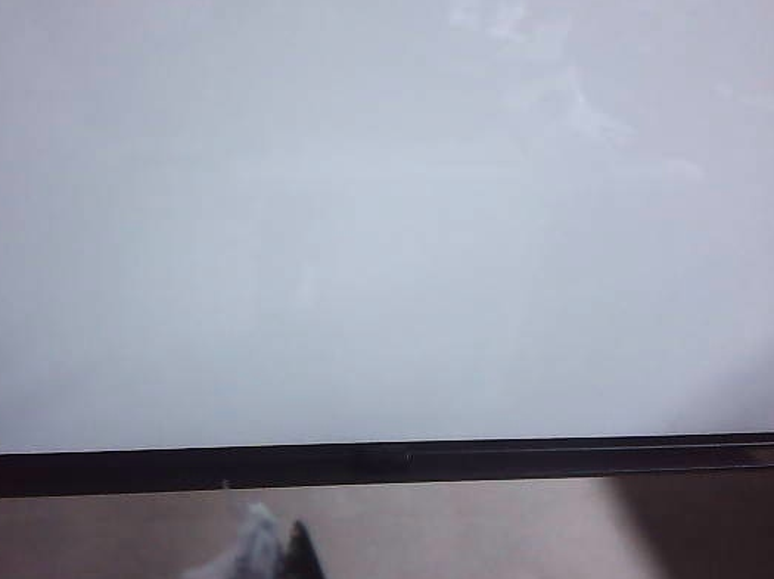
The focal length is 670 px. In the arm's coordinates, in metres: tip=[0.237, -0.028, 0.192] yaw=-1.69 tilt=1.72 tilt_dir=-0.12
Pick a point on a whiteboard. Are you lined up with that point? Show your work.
Whiteboard: at (304, 190)
Spot straight below the gripper: below the picture
Offset right in the picture ≈ -0.017 m
Offset up in the picture ≈ 0.310 m
Picture right, in the arm's axes = (cos(yaw), sin(yaw)) = (cos(-1.69), sin(-1.69)) = (-0.119, -0.993)
Picture up, in the arm's axes = (-sin(yaw), cos(yaw)) = (0.993, -0.119)
Move = offset right · picture right + offset up · picture up = -0.017 · (-0.119, -0.993) + 0.310 · (0.993, -0.119) = (0.310, -0.020) m
Target = tip + move = (0.237, -0.028) + (0.310, -0.020) = (0.547, -0.048) m
Distance to move = √(0.310² + (-0.020)²) = 0.311 m
Lined up (within 0.02 m)? 0.311 ≥ 0.02, so no
